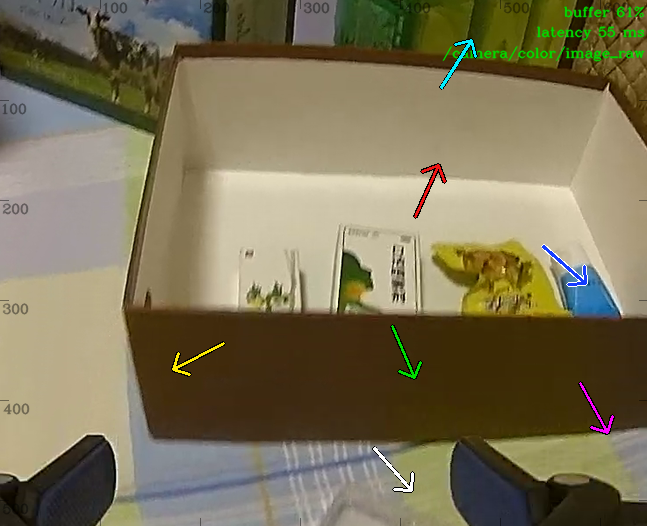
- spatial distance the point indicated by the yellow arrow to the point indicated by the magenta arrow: 0.28 m
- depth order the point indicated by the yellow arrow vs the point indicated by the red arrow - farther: The point indicated by the red arrow
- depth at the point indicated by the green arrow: 0.32 m
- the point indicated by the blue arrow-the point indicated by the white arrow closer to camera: The point indicated by the white arrow
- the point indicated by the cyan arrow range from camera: 0.54 m
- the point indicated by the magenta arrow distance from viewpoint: 0.39 m
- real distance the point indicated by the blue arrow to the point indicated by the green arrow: 0.20 m
